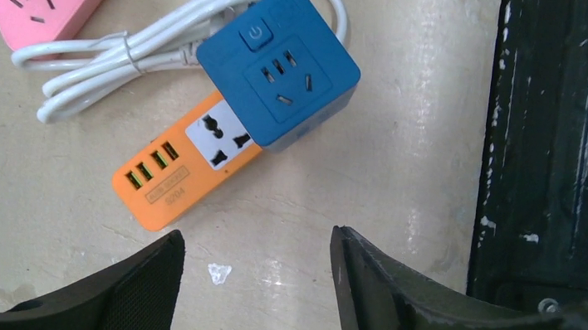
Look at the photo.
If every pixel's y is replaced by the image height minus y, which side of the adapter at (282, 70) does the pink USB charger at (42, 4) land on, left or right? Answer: left
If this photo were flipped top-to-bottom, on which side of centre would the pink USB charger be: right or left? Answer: left
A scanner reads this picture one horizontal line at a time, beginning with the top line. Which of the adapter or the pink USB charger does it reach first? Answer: the pink USB charger
